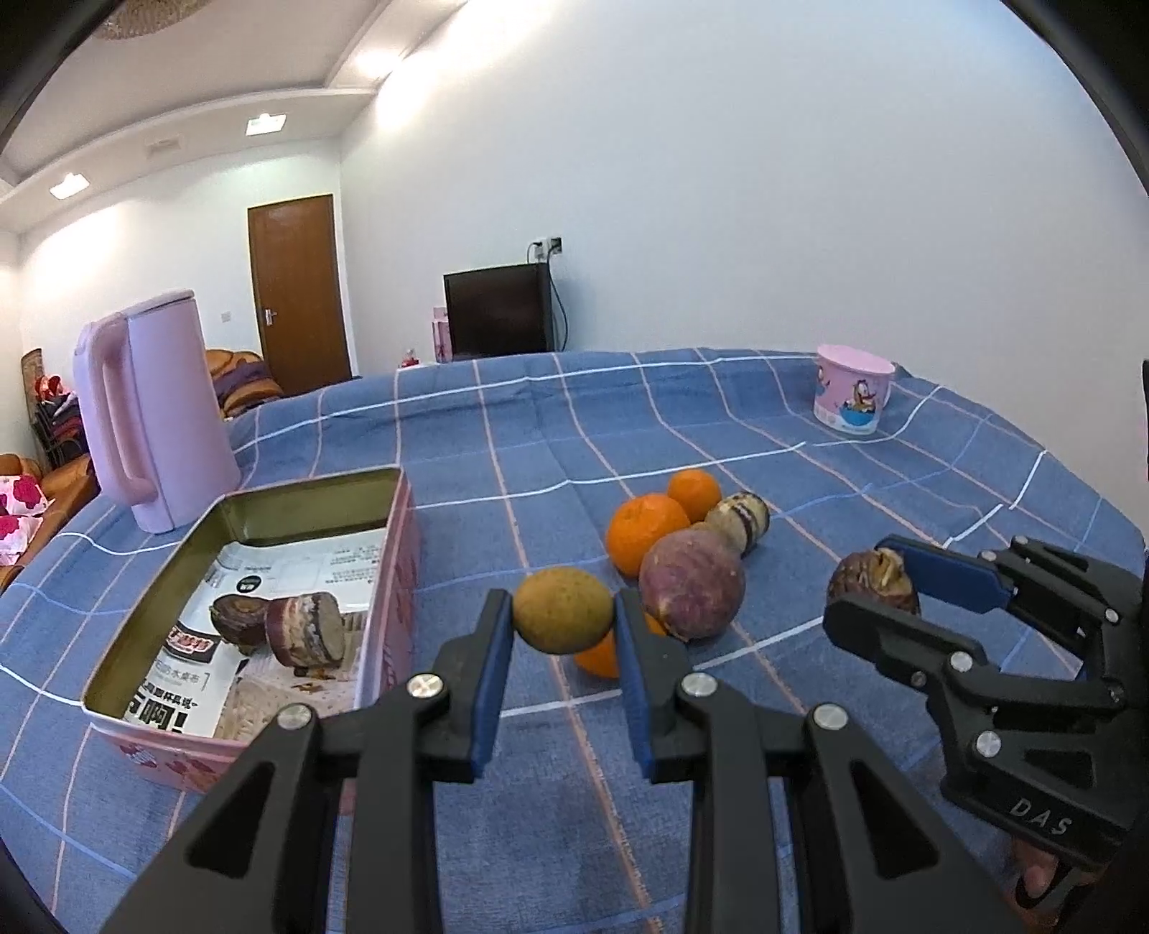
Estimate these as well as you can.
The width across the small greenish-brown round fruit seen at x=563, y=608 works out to 2.6 centimetres.
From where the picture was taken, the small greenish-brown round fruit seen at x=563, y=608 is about 10.7 centimetres away.
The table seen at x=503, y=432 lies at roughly 42.3 centimetres from the camera.
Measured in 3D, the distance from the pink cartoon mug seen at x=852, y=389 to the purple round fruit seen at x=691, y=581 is 38.0 centimetres.
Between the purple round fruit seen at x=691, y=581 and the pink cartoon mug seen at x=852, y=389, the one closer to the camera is the purple round fruit.
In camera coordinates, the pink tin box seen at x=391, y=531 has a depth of 20.3 centimetres.
